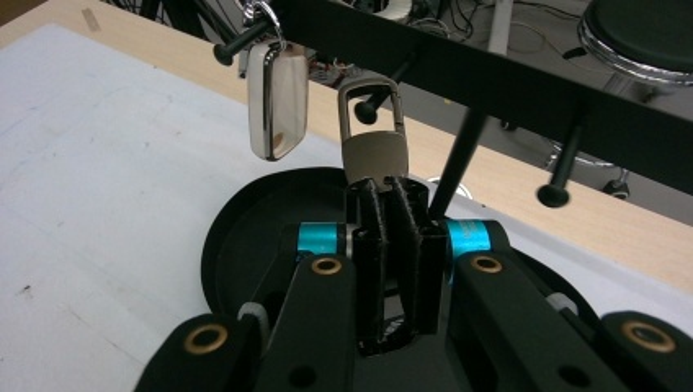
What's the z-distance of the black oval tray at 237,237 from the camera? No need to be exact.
0.30 metres
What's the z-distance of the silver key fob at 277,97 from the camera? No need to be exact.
0.17 metres
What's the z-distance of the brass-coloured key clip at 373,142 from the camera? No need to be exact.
0.10 metres
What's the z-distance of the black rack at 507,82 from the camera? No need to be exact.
0.13 metres
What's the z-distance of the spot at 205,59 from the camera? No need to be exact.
0.44 metres
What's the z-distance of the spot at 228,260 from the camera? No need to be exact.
0.29 metres
